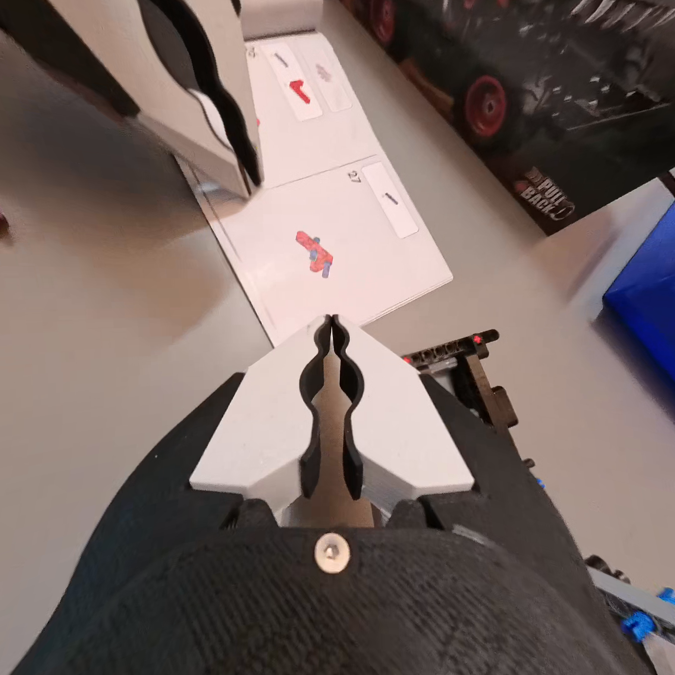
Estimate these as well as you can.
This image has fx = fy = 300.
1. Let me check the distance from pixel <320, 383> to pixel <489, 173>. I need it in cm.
22 cm
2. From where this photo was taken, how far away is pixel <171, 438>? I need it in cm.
7 cm
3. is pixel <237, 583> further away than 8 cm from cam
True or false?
False
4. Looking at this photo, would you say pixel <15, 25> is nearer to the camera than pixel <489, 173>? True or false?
True
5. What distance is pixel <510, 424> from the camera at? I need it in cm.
17 cm
